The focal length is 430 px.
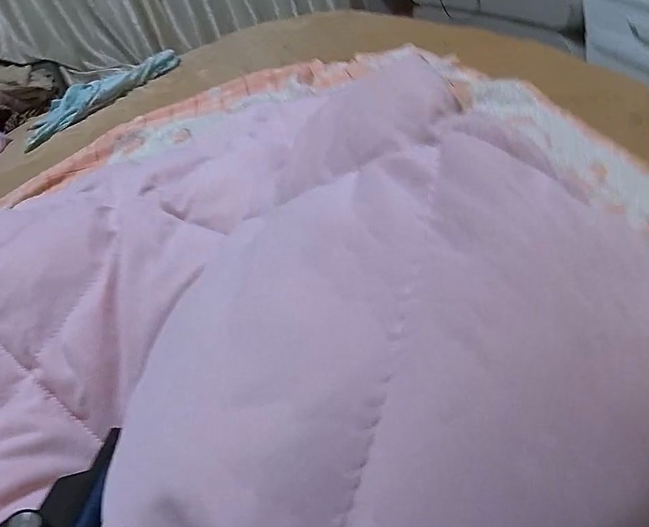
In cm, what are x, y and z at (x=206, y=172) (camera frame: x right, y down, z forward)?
(-4.1, -3.4, 14.8)

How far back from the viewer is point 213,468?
0.06 metres

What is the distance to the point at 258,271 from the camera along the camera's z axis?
0.273 ft

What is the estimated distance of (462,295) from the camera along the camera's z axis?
6.7cm

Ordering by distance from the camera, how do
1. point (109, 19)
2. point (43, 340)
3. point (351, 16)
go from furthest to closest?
point (109, 19)
point (351, 16)
point (43, 340)

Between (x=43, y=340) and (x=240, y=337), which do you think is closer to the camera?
(x=240, y=337)

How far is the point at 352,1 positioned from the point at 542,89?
254.1cm

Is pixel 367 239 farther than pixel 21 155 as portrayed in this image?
No

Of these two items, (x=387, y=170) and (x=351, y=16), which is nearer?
(x=387, y=170)

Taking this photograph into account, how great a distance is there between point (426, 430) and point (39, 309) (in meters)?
0.12

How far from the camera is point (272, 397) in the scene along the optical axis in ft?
0.20

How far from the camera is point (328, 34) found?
0.93 m

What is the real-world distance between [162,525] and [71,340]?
0.236 feet

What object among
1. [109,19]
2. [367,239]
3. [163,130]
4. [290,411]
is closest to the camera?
[290,411]

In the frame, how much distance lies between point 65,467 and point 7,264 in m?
0.09

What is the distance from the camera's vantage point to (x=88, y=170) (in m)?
0.54

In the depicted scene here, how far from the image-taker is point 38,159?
2.496 ft

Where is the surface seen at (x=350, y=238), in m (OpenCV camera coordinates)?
(0.005, -0.005, 0.083)

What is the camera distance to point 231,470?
0.06 metres

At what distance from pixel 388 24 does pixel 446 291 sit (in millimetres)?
1051

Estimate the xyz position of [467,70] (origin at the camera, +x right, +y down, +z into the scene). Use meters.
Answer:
(0.192, -0.251, 0.485)

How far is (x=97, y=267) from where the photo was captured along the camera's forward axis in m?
0.12
